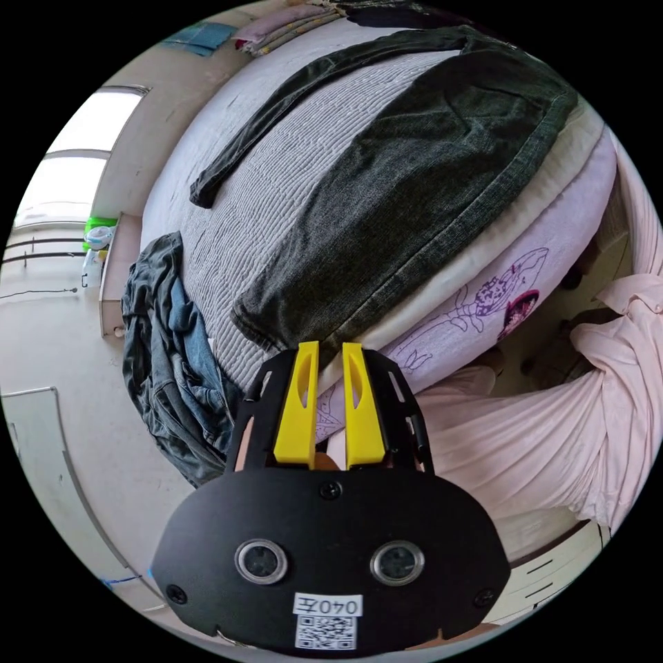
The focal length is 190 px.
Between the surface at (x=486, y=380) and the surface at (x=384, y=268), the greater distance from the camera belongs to the surface at (x=486, y=380).
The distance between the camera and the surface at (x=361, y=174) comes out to 5.6 in.
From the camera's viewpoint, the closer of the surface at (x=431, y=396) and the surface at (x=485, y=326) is the surface at (x=485, y=326).
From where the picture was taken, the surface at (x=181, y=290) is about 14.4 in away.
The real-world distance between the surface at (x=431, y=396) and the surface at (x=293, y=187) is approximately 13.3 in.
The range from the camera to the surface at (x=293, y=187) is 7.8 in.
